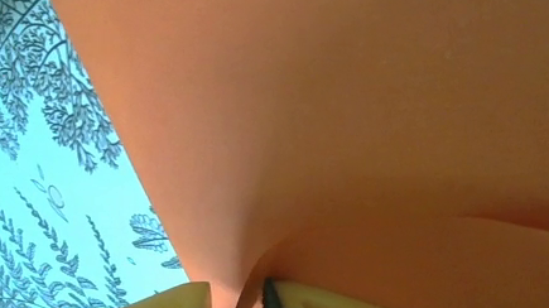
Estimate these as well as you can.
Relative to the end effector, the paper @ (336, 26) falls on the right.
